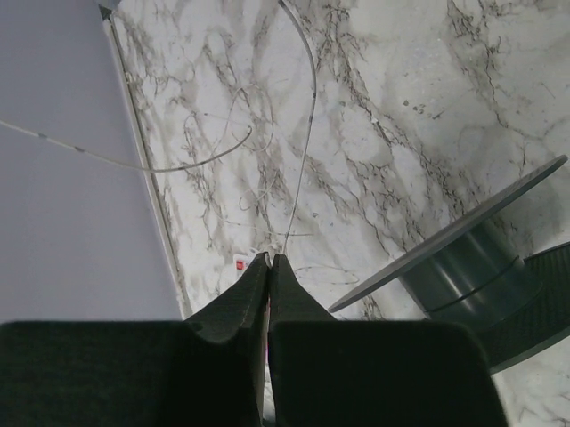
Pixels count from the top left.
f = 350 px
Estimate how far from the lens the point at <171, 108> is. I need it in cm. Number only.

56.9

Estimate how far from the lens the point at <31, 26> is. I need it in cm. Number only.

55.2

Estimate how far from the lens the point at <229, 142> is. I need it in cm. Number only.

51.0

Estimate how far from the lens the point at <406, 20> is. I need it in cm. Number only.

35.8

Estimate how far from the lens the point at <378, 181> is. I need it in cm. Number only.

39.5

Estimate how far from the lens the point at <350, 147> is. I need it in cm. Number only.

40.8

